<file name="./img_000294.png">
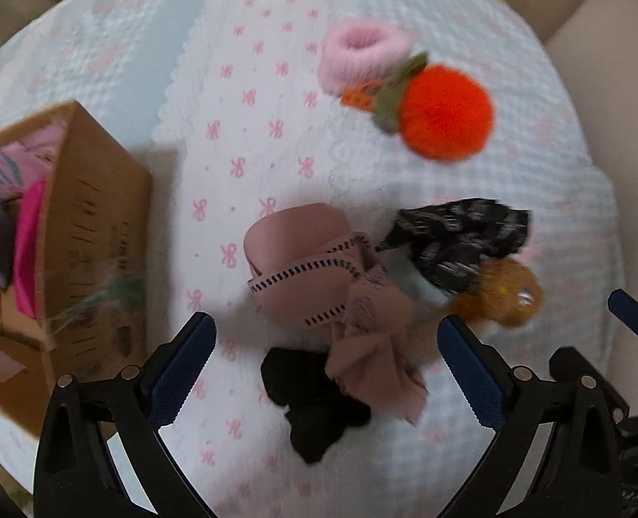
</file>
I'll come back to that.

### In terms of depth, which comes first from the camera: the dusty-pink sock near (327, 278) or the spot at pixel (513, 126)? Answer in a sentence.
The dusty-pink sock near (327, 278) is the nearer one.

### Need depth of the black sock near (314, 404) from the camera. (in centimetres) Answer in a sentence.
The black sock near (314, 404) sits about 17.4 cm away.

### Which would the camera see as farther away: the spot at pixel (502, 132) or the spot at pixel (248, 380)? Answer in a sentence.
That's the spot at pixel (502, 132).

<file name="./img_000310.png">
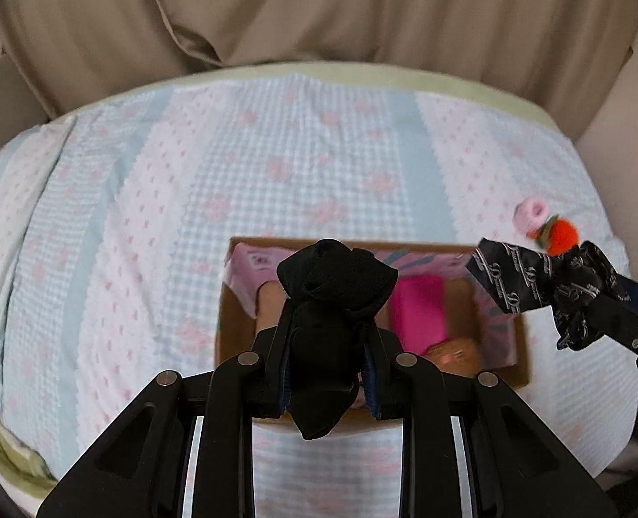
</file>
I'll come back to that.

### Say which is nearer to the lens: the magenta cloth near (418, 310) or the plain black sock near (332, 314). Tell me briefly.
The plain black sock.

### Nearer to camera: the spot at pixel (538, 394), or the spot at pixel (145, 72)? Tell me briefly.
The spot at pixel (538, 394), by the look of it.

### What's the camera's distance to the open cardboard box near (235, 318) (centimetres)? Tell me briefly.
Roughly 28.1 cm from the viewpoint.

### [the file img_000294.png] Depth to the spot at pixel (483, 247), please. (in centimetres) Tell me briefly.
Depth: 16.7 cm.

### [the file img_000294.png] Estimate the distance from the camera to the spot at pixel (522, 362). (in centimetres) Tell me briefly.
Close to 21.0 cm.

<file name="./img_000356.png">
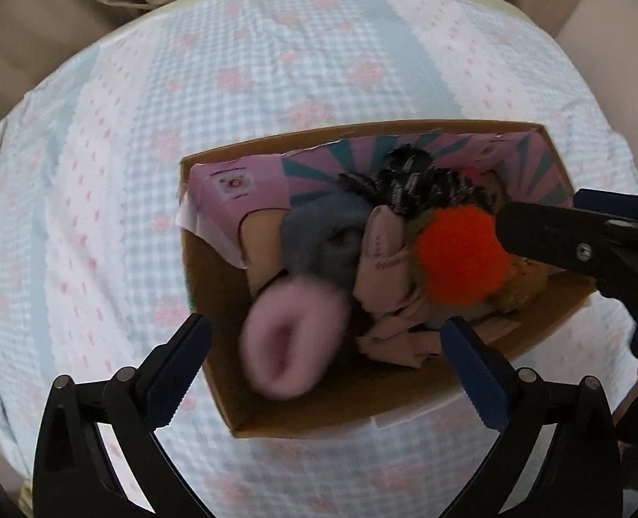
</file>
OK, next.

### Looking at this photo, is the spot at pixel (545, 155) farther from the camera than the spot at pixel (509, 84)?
No

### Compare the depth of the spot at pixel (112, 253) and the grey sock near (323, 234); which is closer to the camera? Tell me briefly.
Should be the grey sock near (323, 234).

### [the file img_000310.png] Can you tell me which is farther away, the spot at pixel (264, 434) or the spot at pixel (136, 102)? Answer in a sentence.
That's the spot at pixel (136, 102).

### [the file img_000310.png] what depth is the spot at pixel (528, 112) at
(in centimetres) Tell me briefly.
Maybe 58.8 cm.

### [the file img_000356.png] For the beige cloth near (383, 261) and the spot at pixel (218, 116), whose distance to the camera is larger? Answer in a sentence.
It would be the spot at pixel (218, 116).

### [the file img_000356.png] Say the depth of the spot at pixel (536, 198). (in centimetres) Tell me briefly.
Looks like 20.9 cm.

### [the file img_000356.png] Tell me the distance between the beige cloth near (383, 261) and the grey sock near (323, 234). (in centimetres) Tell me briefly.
roughly 4.1 cm

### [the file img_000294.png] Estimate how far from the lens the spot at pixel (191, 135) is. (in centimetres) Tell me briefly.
Maybe 20.0 cm.

